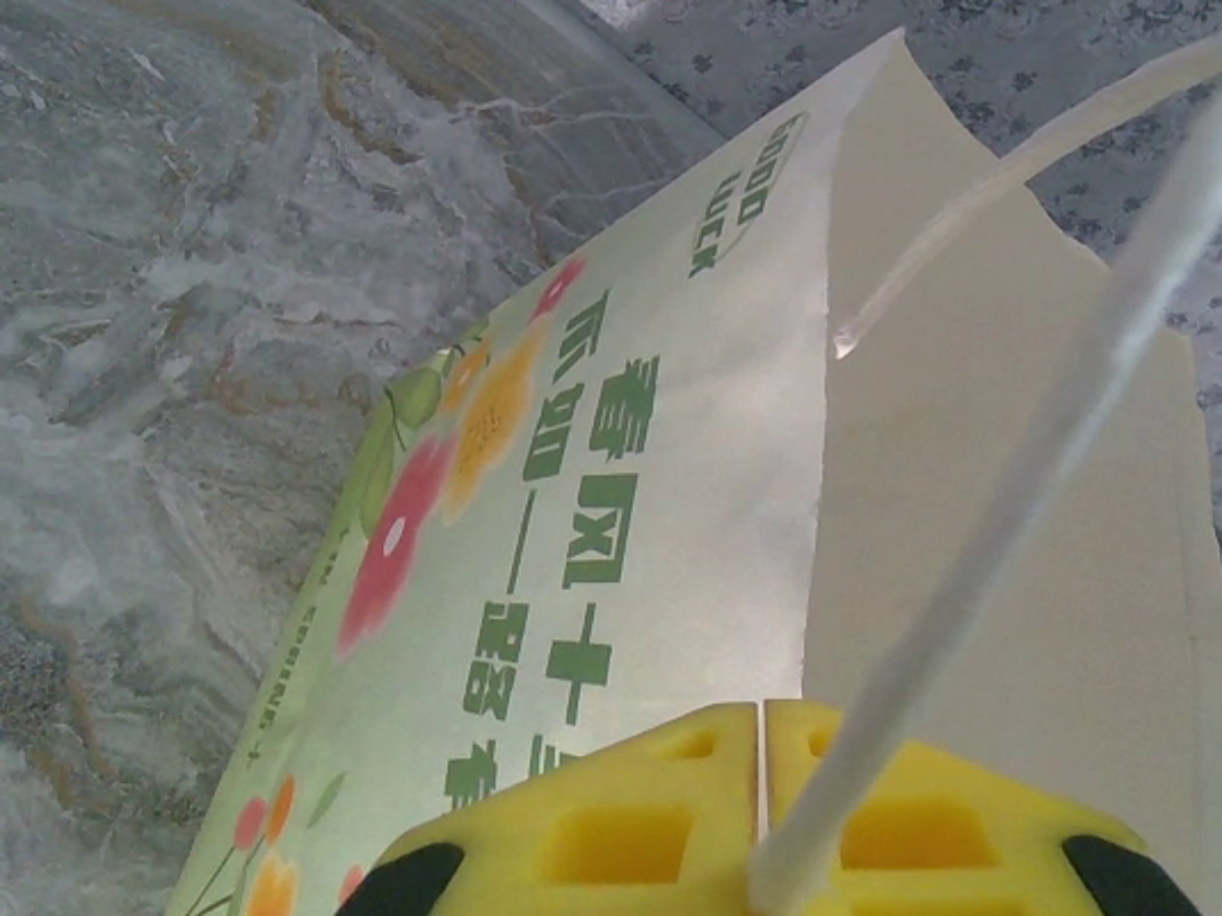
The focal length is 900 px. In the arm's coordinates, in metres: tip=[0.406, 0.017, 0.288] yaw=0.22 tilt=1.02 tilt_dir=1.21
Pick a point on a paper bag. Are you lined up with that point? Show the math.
Paper bag: pixel (688, 480)
Spot straight below the gripper: (193, 733)
Error right in the image ~ 0.016 m
Error up in the image ~ 0.038 m
Image right, in the arm's axes = (cos(yaw), sin(yaw)) = (cos(0.22), sin(0.22)) = (0.976, 0.218)
Image up, in the arm's axes = (-sin(yaw), cos(yaw)) = (-0.218, 0.976)
Move = error right * image right + error up * image up = 0.016 * (0.976, 0.218) + 0.038 * (-0.218, 0.976) = (0.007, 0.041) m
New position = tip + move = (0.406, 0.017) + (0.007, 0.041) = (0.413, 0.058) m
Distance to move = sqrt(0.007**2 + 0.041**2) = 0.042 m
Lined up (within 0.02 m)? 0.042 >= 0.02, so no
